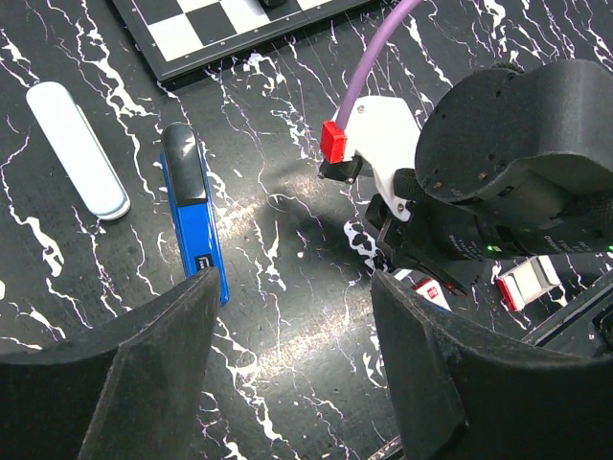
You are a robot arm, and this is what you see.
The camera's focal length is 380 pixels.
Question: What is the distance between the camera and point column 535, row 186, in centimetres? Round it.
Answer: It's roughly 14 cm from the lens.

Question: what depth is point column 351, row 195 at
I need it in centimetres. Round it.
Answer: Roughly 38 cm.

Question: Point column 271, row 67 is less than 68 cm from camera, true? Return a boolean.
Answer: True

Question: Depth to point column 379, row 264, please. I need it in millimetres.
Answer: It's about 373 mm away.

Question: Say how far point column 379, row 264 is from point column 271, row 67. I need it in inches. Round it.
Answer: roughly 9 in

